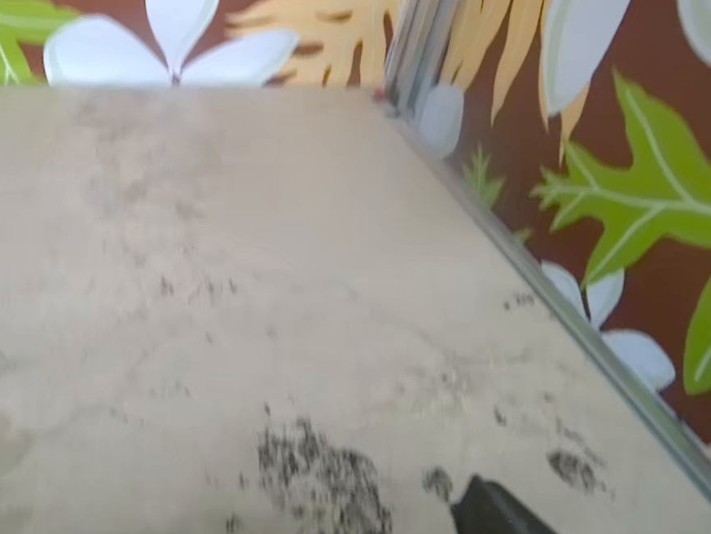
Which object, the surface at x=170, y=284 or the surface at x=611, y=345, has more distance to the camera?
surface at x=611, y=345

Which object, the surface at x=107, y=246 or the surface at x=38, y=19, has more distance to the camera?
surface at x=38, y=19

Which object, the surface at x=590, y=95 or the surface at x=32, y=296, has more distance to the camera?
surface at x=590, y=95

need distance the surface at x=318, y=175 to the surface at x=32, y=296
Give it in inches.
8.1

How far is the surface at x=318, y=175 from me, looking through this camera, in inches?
15.1

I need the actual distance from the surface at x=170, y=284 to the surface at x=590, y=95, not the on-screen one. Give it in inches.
11.7

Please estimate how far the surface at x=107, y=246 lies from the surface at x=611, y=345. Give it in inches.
12.5

